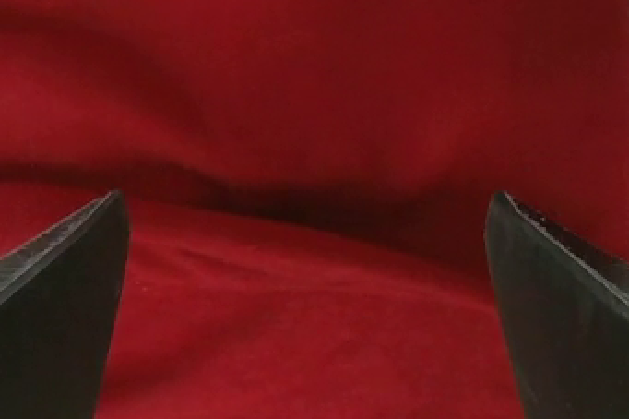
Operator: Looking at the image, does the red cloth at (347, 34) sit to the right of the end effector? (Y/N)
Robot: Y.
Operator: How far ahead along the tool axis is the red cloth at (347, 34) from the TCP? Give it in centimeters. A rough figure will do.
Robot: 5
